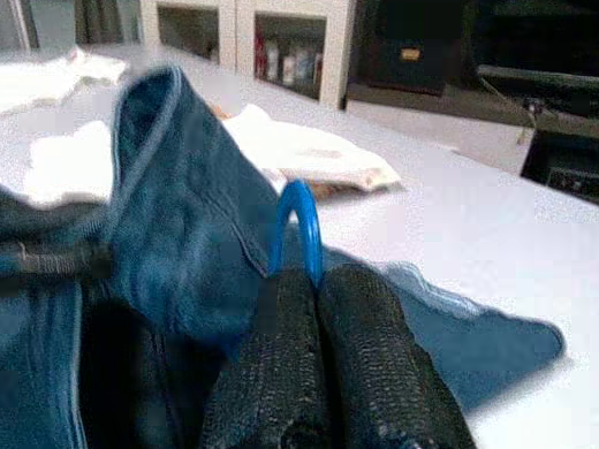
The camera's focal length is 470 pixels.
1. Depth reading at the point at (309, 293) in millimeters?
82 millimeters.
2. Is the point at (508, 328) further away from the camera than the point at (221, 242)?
Yes.
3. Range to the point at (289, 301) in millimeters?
76 millimeters.
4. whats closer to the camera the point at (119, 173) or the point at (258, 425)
The point at (258, 425).
